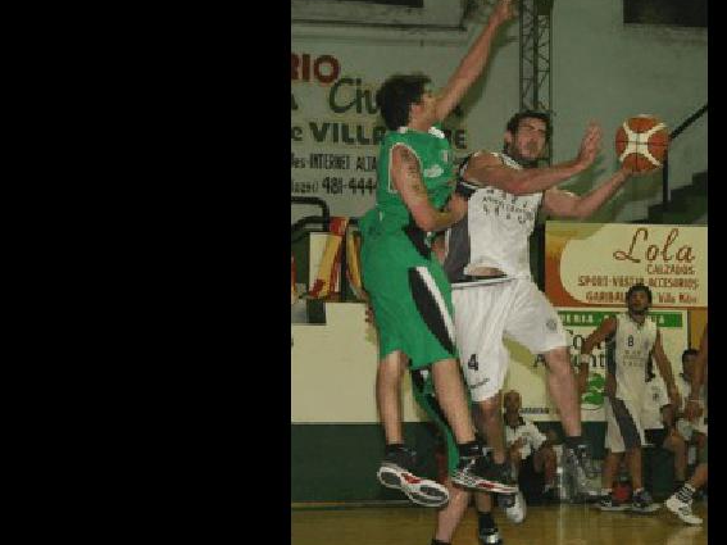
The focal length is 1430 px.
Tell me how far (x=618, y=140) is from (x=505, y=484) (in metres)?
1.63

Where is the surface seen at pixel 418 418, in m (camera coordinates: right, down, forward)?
(0.23, 0.60, 5.92)

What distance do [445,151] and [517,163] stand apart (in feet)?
1.59

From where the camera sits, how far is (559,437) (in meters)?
6.88

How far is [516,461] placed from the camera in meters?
6.63

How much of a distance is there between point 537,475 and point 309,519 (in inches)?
43.3

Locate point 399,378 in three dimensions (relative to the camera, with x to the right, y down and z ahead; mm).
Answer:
(150, 445, 6008)

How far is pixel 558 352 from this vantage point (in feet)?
21.2

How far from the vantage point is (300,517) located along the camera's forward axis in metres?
6.88

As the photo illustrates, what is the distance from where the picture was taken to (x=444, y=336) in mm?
5931

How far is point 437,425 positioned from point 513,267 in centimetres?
87

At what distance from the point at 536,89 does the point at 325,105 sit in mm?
1026

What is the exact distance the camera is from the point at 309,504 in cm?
690

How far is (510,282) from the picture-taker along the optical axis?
20.6 feet

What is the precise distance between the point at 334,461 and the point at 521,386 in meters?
0.92

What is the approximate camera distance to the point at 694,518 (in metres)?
6.95

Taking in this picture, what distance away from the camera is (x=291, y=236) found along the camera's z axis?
552 centimetres

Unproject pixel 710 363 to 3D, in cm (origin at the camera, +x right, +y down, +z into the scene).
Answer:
(133, 35, 542)
